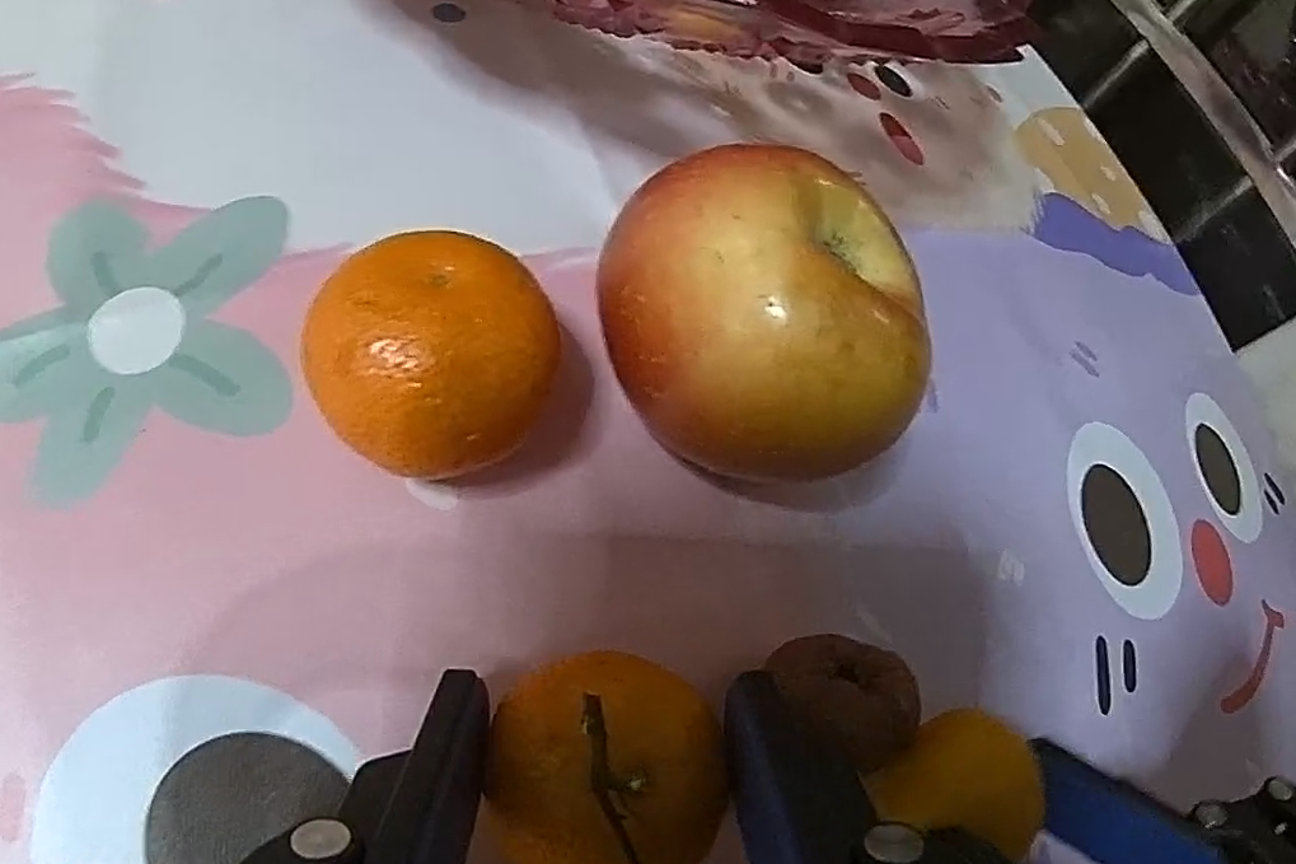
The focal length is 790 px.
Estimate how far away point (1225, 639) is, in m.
0.211
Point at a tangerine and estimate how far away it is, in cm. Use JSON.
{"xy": [430, 355], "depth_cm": 11.8}
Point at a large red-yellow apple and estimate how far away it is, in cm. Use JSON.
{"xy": [765, 311], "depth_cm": 11.5}
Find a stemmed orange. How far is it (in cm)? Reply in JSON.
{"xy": [606, 781], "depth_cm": 10.2}
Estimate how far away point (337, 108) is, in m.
0.173
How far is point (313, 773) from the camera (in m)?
0.121
